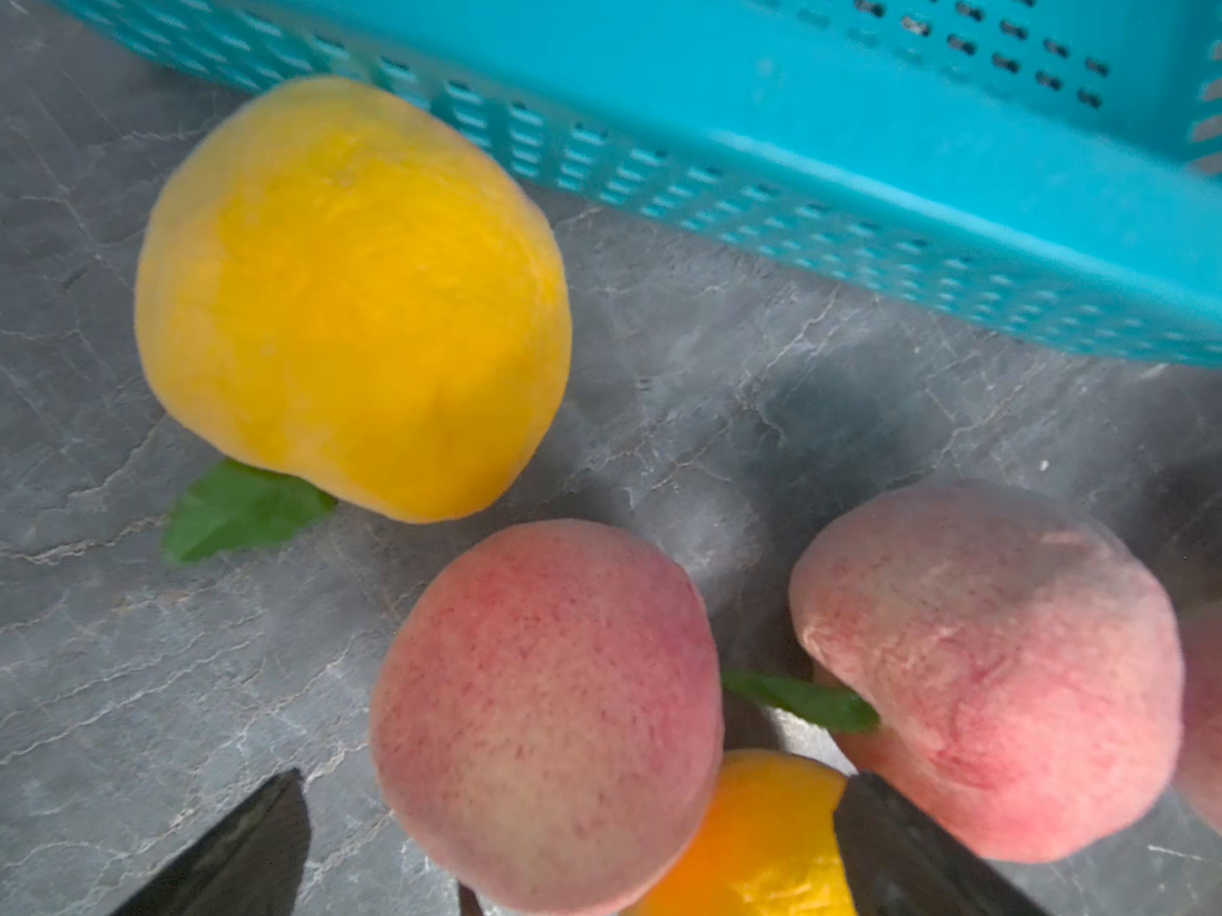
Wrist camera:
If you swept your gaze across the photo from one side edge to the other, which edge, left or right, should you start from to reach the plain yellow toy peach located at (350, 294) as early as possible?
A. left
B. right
A

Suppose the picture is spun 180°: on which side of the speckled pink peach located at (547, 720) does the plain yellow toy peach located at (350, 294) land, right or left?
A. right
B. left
A

